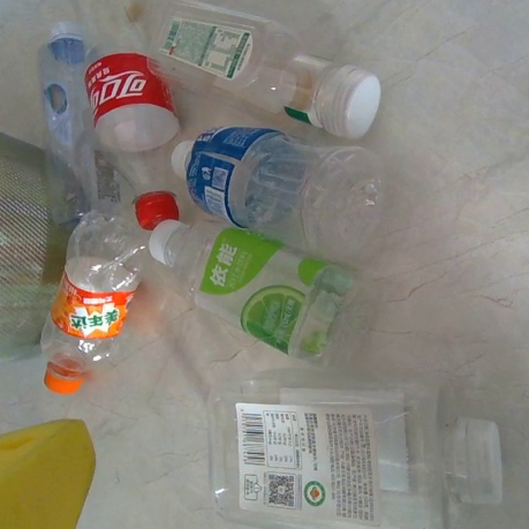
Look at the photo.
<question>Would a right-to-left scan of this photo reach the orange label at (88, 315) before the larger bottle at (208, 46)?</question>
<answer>no</answer>
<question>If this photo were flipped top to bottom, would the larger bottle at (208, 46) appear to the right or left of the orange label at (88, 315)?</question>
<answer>right</answer>
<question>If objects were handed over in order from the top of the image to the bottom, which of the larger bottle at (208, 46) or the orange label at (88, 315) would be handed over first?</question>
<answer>the larger bottle</answer>
